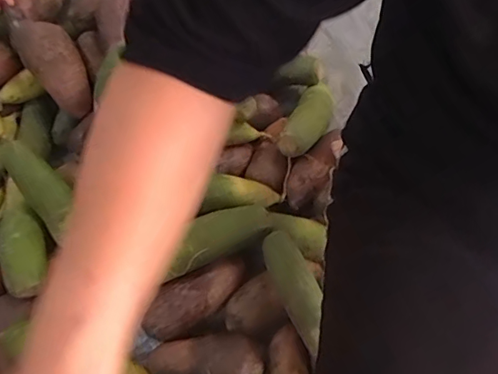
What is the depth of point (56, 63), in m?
0.773
